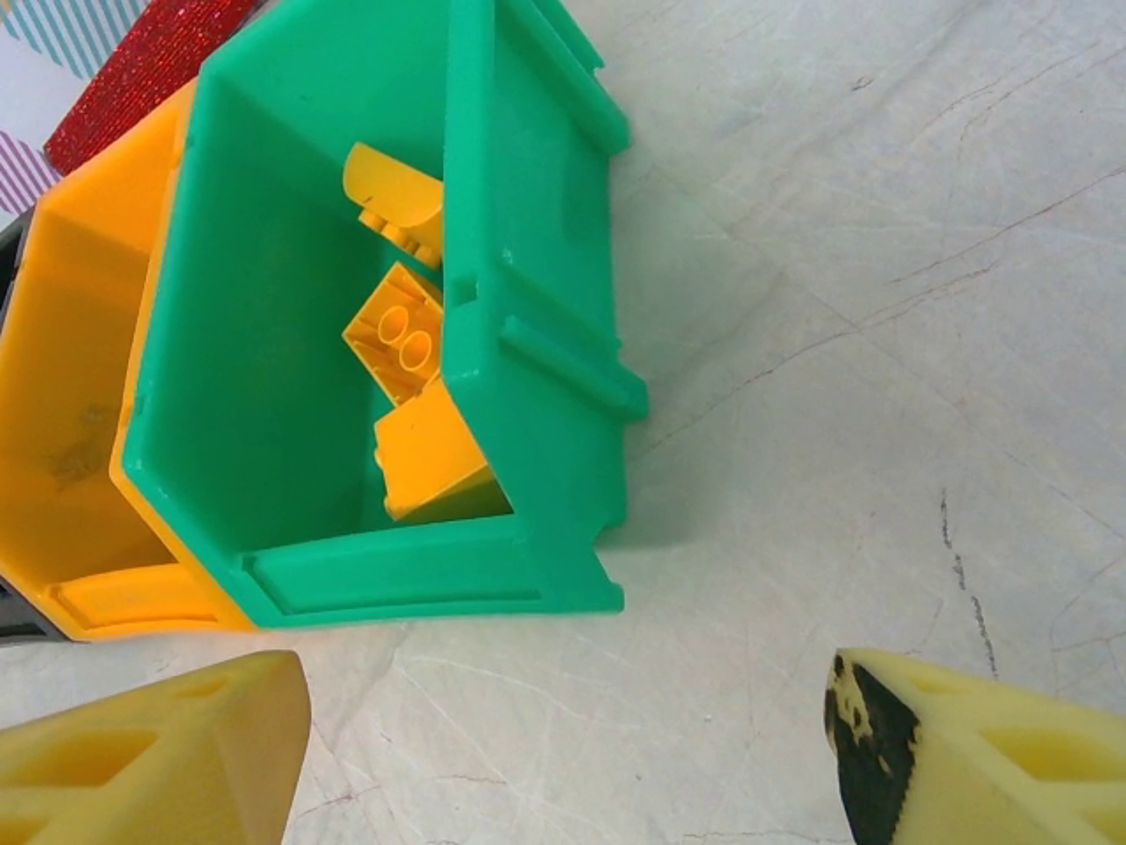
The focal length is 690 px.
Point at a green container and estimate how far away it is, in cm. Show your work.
Location: (252, 440)
Edges: (153, 313), (613, 313)
Size in the image = 613 - 153 = 460 px
Actual size ≈ 13.0 cm
Depth = focal length · actual size / size in the image = 690 · 13.0 / 460 = 19.5 cm
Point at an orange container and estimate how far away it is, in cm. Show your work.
Location: (80, 553)
Edges: (79, 169), (129, 635)
Size in the image = √((129 - 79)² + (635 - 169)²) = 469 px
Actual size ≈ 17.8 cm
Depth = focal length · actual size / size in the image = 690 · 17.8 / 469 = 26.2 cm
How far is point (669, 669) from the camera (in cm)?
16.9
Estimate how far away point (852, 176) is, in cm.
17.6
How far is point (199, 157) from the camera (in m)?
0.210
